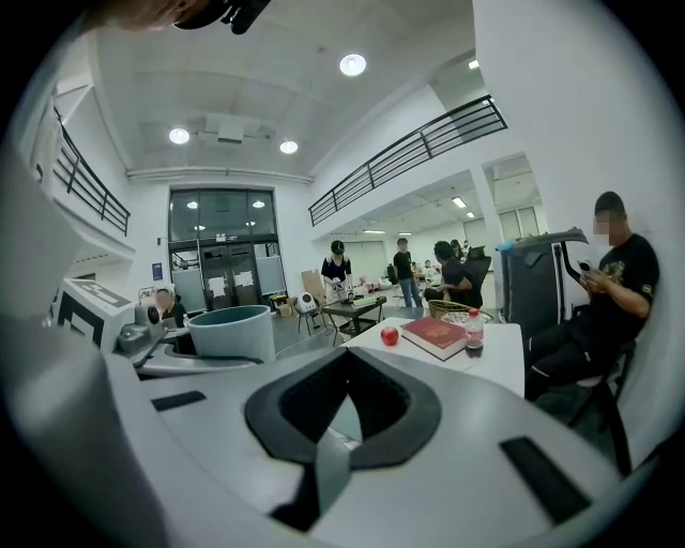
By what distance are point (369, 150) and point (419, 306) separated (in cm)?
416.9

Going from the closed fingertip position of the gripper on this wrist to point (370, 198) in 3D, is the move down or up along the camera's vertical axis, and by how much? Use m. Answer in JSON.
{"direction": "up", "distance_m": 1.833}

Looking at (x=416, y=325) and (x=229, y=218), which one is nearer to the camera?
(x=416, y=325)

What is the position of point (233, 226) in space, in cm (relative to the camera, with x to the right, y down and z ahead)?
(-372.7, -147.6, 461.4)

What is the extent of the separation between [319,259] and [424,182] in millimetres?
4510

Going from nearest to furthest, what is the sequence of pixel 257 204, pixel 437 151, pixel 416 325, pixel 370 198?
pixel 416 325
pixel 437 151
pixel 370 198
pixel 257 204

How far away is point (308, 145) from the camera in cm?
473.8

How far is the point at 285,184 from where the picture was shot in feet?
18.174

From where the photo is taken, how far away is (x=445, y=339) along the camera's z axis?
0.492 metres

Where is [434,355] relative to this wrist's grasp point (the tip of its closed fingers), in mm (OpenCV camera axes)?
(321, 253, 393)

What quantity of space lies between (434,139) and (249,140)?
16.395 ft

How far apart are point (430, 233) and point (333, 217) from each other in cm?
431.1

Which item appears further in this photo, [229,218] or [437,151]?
[229,218]

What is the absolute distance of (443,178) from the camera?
2410mm

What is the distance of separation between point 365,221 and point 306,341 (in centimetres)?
402.7

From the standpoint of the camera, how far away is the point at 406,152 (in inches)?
116.21

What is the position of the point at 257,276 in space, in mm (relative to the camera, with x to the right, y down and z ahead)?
(-2949, 192, 4948)

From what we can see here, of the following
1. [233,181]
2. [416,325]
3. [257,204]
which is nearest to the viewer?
[416,325]

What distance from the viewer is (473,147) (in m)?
1.869

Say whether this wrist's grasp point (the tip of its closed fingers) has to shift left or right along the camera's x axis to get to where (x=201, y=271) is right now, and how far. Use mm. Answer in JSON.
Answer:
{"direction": "left", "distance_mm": 4325}

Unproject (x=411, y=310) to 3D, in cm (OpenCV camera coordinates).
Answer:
(141.5, 87.2, 331.4)

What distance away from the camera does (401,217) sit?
5.241 meters

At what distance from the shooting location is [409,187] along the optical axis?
2.959 metres

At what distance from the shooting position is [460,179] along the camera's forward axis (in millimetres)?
2742

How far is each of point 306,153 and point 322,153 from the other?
2.723 ft

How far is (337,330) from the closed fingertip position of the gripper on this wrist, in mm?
2081

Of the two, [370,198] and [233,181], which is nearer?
[370,198]
